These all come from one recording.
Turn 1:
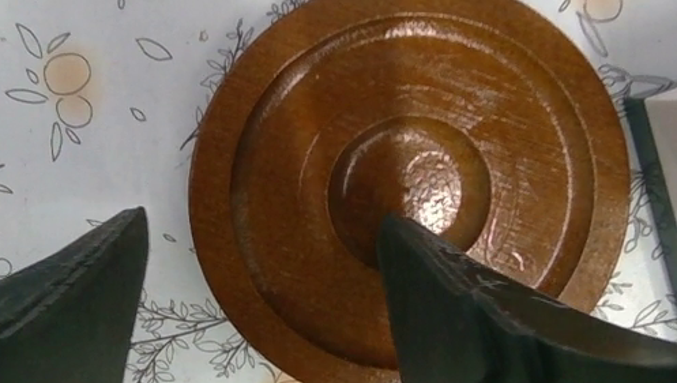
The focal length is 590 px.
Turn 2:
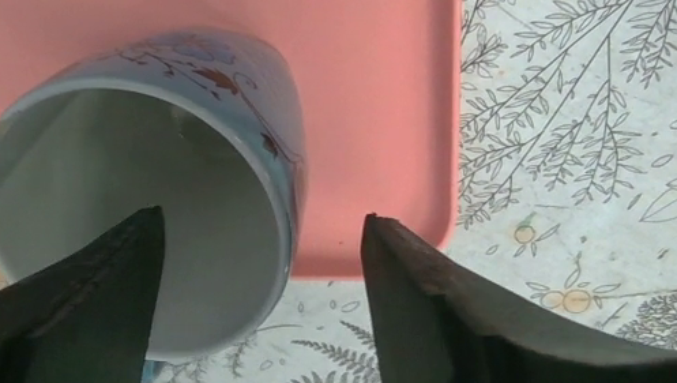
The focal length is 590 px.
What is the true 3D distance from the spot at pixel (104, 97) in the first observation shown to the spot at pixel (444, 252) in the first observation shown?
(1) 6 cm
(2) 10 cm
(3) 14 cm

2

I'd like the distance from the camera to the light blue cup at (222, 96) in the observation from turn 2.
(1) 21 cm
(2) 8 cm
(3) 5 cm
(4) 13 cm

4

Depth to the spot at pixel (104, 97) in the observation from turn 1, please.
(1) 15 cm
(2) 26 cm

1

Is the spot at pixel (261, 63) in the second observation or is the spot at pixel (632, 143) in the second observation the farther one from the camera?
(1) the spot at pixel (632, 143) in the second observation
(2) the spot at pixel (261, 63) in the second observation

1

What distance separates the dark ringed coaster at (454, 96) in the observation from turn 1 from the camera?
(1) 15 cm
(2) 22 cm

1

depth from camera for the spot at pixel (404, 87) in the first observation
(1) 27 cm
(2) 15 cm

2

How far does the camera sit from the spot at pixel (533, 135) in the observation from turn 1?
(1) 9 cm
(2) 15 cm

2

